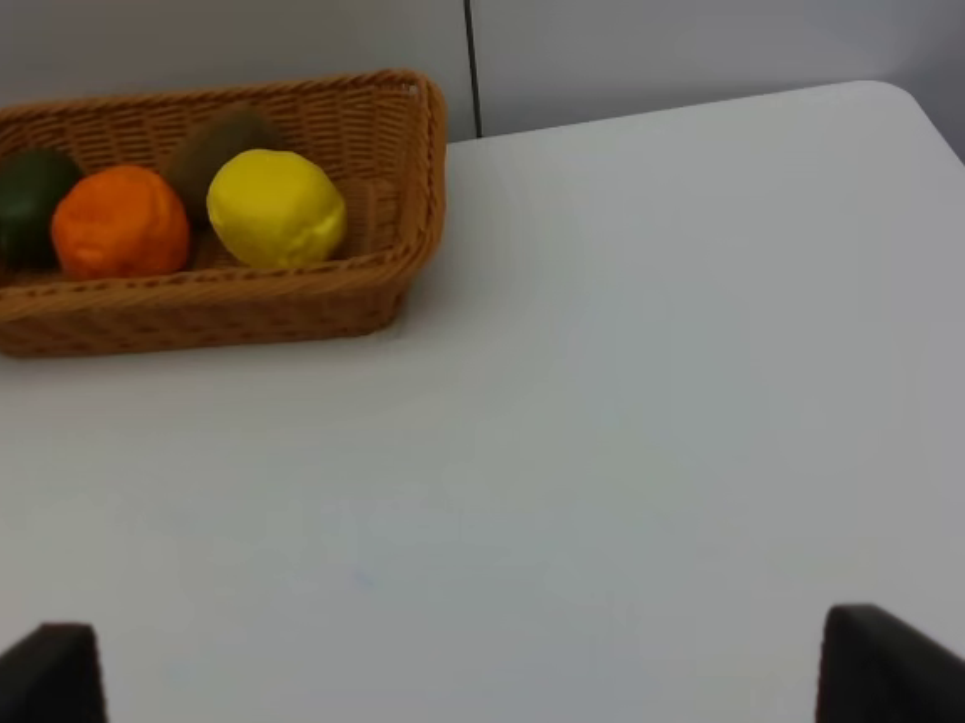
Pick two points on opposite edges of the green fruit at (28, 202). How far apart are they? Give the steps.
Physical span ≈ 7.2 cm
Edges: (10, 264), (45, 150)
Span in the image = sqrt((45 - 10)^2 + (264 - 150)^2) = 119 px
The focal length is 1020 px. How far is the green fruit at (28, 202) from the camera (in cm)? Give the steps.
Depth = focal length * physical span / span in the image = 1020 * 7.2 / 119 = 61.7 cm
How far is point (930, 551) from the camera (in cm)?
43.8
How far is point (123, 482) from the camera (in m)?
0.51
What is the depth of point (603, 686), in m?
0.41
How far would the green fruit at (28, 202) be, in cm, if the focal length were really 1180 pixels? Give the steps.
Depth = focal length * physical span / span in the image = 1180 * 7.2 / 119 = 71.4 cm
